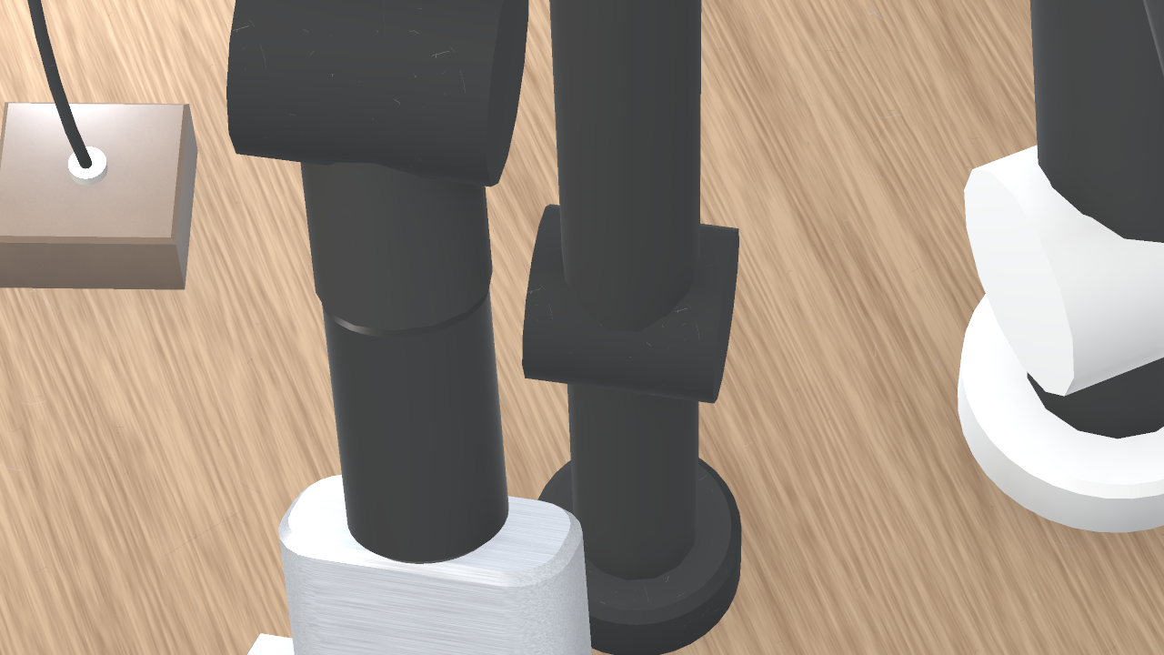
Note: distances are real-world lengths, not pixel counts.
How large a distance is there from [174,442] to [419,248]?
1.891ft

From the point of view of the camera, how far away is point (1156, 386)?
151.7cm

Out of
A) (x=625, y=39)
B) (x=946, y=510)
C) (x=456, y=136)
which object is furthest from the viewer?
(x=946, y=510)

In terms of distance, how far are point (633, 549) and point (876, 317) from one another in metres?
0.180

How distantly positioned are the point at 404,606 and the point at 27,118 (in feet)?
1.905

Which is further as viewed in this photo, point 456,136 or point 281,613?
point 281,613

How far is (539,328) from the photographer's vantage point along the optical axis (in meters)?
1.370

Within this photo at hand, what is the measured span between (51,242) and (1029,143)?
0.405 m

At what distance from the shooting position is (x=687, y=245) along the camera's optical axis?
1337 mm

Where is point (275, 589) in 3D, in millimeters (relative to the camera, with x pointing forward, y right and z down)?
(1559, -119, 102)

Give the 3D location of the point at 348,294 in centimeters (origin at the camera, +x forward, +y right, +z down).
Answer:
(104.6, -6.1, -0.9)

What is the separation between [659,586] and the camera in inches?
59.73

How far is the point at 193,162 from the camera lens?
165.2cm

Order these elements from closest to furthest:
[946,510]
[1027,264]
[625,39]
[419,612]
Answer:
1. [419,612]
2. [625,39]
3. [1027,264]
4. [946,510]

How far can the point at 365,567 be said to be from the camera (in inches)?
43.34

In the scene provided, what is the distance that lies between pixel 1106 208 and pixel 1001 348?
0.477 feet

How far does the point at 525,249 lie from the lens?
164.0 centimetres

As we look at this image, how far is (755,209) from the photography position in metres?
1.648

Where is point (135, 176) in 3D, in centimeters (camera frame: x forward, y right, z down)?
(161.7, -18.1, -6.1)

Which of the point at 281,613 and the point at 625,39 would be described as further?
the point at 281,613

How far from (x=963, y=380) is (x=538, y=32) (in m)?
0.258

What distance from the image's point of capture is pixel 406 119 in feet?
3.290
